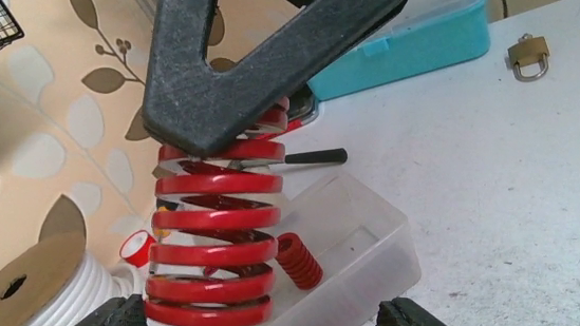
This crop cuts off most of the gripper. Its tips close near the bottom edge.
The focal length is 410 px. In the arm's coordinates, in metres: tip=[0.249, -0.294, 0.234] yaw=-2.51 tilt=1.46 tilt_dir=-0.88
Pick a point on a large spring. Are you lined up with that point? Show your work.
Large spring: at (213, 236)
Spot straight below the gripper: (265, 322)
Error right in the picture ≈ 0.003 m
Error up in the picture ≈ 0.003 m
Picture right, in the arm's axes = (cos(yaw), sin(yaw)) = (cos(-2.51), sin(-2.51)) = (-0.807, -0.590)
Picture up, in the arm's axes = (-sin(yaw), cos(yaw)) = (0.590, -0.807)
Move = error right × picture right + error up × picture up = 0.003 × (-0.807, -0.590) + 0.003 × (0.590, -0.807) = (-0.001, -0.004) m
New position = tip + move = (0.249, -0.294) + (-0.001, -0.004) = (0.248, -0.298) m
Length of the move = √((-0.001)² + (-0.004)²) = 0.004 m
Lined up (within 0.02 m)? 0.004 < 0.02, so yes
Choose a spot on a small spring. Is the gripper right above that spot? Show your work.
Small spring: at (298, 259)
Spot straight below the gripper: (265, 322)
Error right in the picture ≈ -0.069 m (measured in the arm's xy plane; from this camera angle, the point appears right of the landing spot)
Error up in the picture ≈ 0.208 m
Picture right, in the arm's axes = (cos(yaw), sin(yaw)) = (cos(-2.51), sin(-2.51)) = (-0.807, -0.590)
Picture up, in the arm's axes = (-sin(yaw), cos(yaw)) = (0.590, -0.807)
Move = error right × picture right + error up × picture up = -0.069 × (-0.807, -0.590) + 0.208 × (0.590, -0.807) = (0.178, -0.127) m
New position = tip + move = (0.249, -0.294) + (0.178, -0.127) = (0.427, -0.421) m
Length of the move = √(0.178² + (-0.127)²) = 0.219 m
Lined up (within 0.02 m)? 0.219 ≥ 0.02, so no
